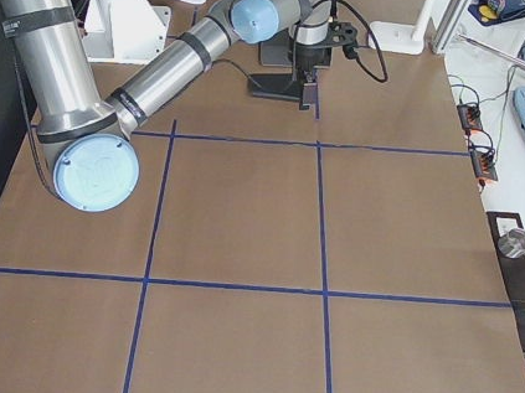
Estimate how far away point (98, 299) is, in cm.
100.1
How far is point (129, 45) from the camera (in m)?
1.43
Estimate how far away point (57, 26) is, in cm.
59.9
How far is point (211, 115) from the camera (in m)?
1.30
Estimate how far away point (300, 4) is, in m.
0.77
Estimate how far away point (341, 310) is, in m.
0.98
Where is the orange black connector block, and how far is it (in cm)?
(480, 144), 136.2 cm
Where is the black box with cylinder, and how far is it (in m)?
(513, 242), 1.085 m
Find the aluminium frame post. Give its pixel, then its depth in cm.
(439, 44), 141.2 cm
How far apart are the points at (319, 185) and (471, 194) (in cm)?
37.8
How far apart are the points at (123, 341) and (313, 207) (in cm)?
52.8
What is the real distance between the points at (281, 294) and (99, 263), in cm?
41.6
